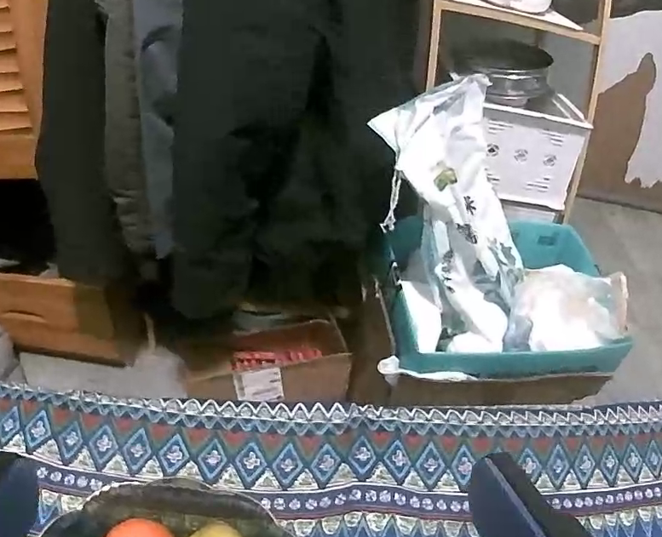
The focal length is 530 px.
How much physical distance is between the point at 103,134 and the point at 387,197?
364 mm

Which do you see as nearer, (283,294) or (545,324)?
(545,324)

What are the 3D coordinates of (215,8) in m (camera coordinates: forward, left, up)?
(0.487, 0.111, 0.273)

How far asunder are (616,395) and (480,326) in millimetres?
631

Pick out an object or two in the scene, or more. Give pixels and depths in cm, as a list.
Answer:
- patterned tablecloth (381,471): 44.3 cm
- cardboard box (272,368): 81.8 cm
- teal bin (551,357): 63.4 cm
- wooden shelf (509,18): 71.4 cm
- dark bowl (83,527): 36.8 cm

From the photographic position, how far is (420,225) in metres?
0.778

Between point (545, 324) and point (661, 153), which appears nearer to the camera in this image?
point (545, 324)

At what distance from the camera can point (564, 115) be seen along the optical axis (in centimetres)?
82.8

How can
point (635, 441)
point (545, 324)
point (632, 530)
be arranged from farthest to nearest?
point (545, 324), point (635, 441), point (632, 530)

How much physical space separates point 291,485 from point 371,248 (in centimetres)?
37.1

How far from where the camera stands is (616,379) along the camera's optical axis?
1.091 m

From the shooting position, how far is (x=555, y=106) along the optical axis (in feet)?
2.812

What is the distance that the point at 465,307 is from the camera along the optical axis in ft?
2.237

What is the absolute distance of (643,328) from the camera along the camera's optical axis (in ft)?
4.070

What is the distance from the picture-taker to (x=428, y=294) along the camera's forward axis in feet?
2.366

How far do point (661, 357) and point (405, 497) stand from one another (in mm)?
1090

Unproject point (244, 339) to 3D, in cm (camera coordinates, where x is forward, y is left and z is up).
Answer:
(92.6, 15.4, -12.9)

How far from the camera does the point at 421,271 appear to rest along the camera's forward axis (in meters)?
0.743
